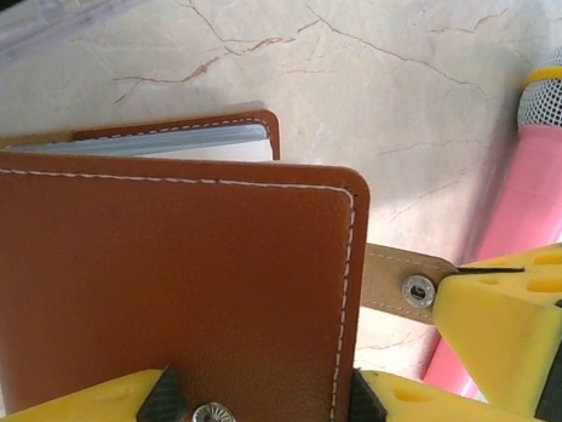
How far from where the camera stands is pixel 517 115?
0.789ft

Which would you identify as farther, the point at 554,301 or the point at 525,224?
the point at 525,224

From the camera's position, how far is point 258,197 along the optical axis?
7.9cm

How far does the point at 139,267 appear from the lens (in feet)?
0.278

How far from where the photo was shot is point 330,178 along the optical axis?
0.252ft

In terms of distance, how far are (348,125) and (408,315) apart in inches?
2.58

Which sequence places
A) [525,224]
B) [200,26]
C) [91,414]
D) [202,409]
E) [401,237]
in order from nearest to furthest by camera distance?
[91,414]
[202,409]
[200,26]
[401,237]
[525,224]

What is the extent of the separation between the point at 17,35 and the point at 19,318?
5.7 centimetres

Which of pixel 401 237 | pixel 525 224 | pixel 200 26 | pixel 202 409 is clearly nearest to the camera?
pixel 202 409

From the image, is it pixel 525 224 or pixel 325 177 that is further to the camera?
pixel 525 224

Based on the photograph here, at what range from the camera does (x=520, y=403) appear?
0.111 m

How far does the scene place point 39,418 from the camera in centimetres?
6.7

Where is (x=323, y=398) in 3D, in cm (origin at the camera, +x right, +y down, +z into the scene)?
(0.8, 3.4, 8.7)

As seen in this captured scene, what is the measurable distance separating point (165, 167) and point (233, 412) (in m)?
0.048

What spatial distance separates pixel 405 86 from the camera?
180mm

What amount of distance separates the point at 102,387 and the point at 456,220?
0.185 m

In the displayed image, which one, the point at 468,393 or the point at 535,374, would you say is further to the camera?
the point at 468,393

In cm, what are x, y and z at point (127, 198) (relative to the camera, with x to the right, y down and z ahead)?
(-2.7, -0.2, 8.2)

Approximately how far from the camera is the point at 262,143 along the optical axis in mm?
131

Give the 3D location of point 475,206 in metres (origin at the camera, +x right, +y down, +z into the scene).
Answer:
(0.094, -0.002, 0.233)

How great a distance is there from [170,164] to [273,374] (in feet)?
0.138

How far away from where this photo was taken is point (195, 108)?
0.125 meters

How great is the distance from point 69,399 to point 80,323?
0.75 inches
